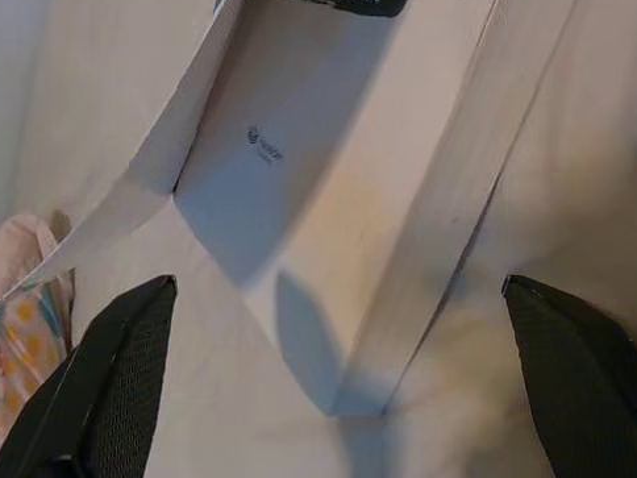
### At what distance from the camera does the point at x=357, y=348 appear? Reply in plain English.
Along the camera's viewing axis, the point at x=357, y=348 is 0.120 meters out.

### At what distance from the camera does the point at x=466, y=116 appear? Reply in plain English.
Along the camera's viewing axis, the point at x=466, y=116 is 0.099 meters out.

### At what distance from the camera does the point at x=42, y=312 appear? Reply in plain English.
Along the camera's viewing axis, the point at x=42, y=312 is 0.535 meters out.

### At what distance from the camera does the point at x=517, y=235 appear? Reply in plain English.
Along the camera's viewing axis, the point at x=517, y=235 is 0.107 meters out.

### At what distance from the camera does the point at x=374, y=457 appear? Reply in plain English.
Along the camera's viewing axis, the point at x=374, y=457 is 0.139 meters out.

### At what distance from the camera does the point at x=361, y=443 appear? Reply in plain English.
Along the camera's viewing axis, the point at x=361, y=443 is 0.139 meters out.

